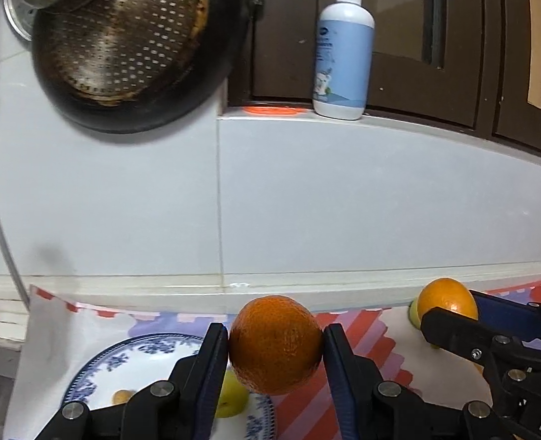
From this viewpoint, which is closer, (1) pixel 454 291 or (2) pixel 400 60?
(1) pixel 454 291

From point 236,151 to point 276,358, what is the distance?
24.2 centimetres

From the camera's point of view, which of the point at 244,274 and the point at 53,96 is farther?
the point at 244,274

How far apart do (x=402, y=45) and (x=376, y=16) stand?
53 mm

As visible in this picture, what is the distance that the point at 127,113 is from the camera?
0.25 meters

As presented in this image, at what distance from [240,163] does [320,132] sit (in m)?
0.09

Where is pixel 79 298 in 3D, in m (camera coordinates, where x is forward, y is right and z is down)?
(0.342, -0.254, 0.096)

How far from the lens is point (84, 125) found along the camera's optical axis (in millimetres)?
262

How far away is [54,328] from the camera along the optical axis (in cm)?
27.7

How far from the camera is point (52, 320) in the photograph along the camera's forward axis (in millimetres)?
276

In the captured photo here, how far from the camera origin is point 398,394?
6.8 cm

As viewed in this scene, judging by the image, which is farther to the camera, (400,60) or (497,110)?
(497,110)

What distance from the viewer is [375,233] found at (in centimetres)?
36.6

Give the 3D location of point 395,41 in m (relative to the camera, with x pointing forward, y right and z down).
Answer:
(0.342, 0.165, -0.246)

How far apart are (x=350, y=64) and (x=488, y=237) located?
0.33 metres

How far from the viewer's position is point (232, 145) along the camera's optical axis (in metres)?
0.30

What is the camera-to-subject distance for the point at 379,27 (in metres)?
0.33

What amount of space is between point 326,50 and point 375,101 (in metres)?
0.11

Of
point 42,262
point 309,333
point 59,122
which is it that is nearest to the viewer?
point 309,333

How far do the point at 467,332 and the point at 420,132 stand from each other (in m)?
0.28

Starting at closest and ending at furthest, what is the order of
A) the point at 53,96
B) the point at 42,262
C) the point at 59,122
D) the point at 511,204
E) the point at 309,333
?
the point at 309,333, the point at 53,96, the point at 59,122, the point at 42,262, the point at 511,204

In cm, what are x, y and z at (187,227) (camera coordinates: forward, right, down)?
(33.8, -9.4, 0.7)

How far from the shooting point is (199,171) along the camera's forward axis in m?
0.31
